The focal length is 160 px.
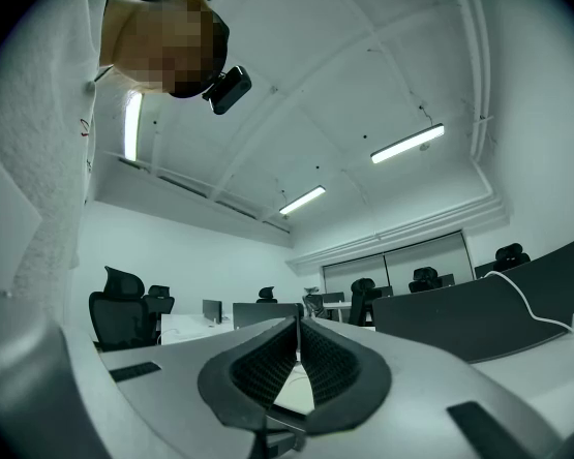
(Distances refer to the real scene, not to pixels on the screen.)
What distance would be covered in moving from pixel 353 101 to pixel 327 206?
250.5 cm

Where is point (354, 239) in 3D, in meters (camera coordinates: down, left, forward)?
(0.190, -1.337, 2.945)

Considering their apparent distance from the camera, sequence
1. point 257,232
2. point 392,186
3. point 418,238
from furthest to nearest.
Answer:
point 257,232 → point 392,186 → point 418,238

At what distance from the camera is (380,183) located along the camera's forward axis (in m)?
3.091

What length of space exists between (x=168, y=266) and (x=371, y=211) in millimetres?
4188

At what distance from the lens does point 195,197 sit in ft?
10.355

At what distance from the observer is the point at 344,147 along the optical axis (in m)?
2.488

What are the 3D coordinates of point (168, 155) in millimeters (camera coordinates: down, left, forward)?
(-1437, 2296, 2495)

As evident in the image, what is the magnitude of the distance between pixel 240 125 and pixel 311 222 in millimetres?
2984

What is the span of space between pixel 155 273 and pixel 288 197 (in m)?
3.130

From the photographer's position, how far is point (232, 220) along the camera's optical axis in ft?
11.836

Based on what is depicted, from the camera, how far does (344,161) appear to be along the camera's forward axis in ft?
8.502

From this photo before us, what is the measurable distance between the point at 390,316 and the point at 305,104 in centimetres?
250.3

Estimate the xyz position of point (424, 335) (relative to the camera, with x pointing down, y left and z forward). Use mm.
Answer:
(309, -401, 304)

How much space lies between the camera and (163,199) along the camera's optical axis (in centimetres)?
270.4

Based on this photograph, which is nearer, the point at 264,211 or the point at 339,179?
the point at 339,179

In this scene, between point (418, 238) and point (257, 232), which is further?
point (257, 232)

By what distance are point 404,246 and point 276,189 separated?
3073 mm

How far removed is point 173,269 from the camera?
2394 millimetres

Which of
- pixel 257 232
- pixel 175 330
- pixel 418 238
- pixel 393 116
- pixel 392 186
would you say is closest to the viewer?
pixel 175 330

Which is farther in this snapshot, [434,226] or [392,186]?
[392,186]

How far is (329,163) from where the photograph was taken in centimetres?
281.9

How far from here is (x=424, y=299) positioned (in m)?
0.340
